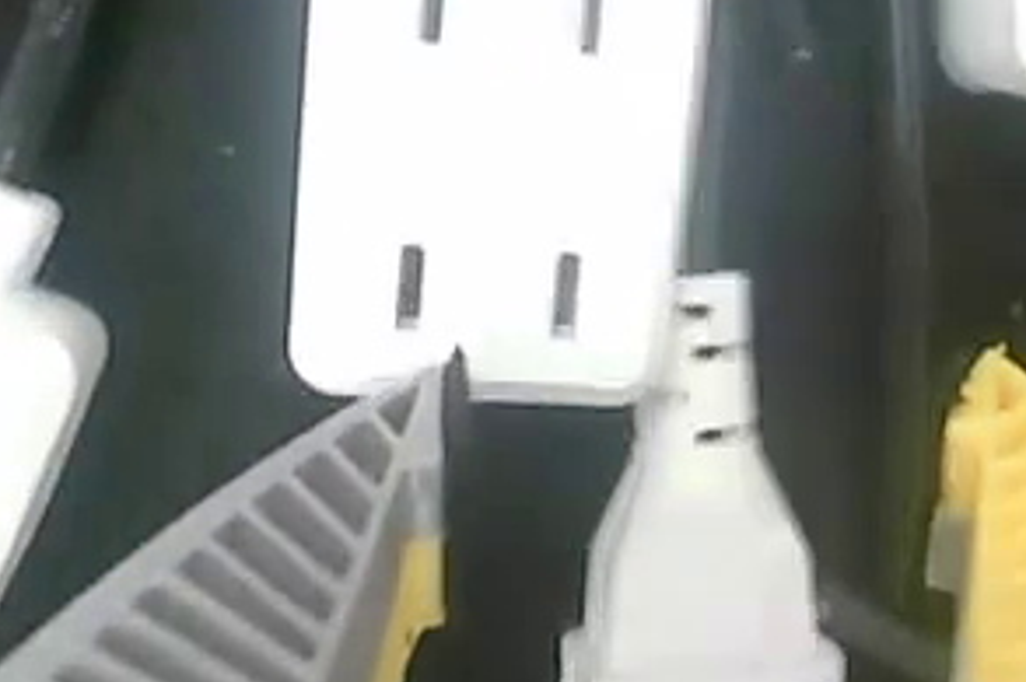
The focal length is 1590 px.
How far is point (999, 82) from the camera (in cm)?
12.9
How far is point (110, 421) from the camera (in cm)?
13.4
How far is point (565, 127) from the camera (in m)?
0.12
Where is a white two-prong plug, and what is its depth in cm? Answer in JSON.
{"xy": [698, 568], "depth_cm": 13.4}
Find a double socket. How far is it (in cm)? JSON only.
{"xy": [498, 96], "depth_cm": 11.6}
